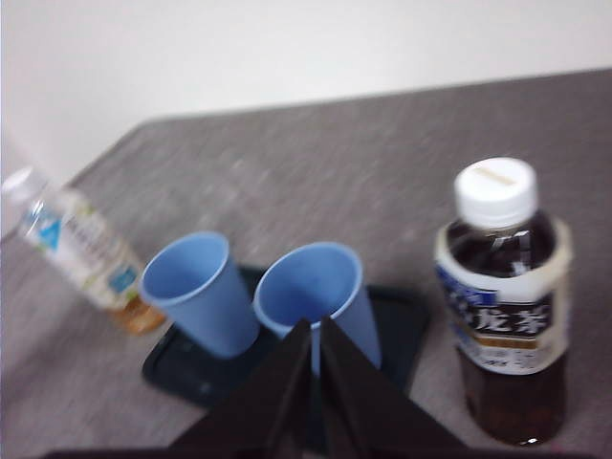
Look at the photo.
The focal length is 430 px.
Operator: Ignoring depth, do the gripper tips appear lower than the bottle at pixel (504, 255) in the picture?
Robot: Yes.
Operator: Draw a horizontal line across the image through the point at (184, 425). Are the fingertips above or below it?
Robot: In the image, the fingertips are above the point at (184, 425).
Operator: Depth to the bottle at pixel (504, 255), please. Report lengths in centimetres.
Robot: The bottle at pixel (504, 255) sits about 18.8 centimeters away.
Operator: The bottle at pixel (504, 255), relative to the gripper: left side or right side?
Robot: It's right for the bottle at pixel (504, 255).
